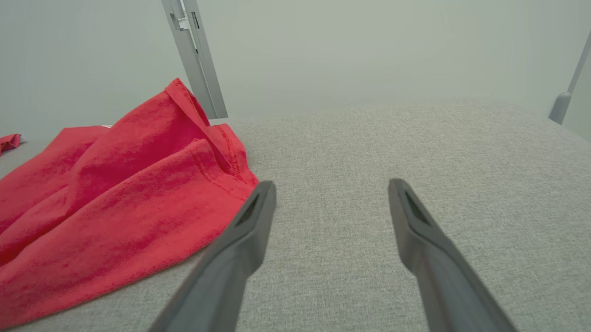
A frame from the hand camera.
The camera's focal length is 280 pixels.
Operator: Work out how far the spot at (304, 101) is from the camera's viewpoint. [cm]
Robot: ~75.6cm.
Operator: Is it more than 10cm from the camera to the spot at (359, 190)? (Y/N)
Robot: Y.
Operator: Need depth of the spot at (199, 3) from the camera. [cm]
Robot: ~63.7cm.
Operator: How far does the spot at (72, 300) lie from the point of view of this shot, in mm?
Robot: ~201mm.
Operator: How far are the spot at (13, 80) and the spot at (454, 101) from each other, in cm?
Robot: ~104.3cm.
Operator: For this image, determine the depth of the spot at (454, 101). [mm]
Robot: ~448mm.
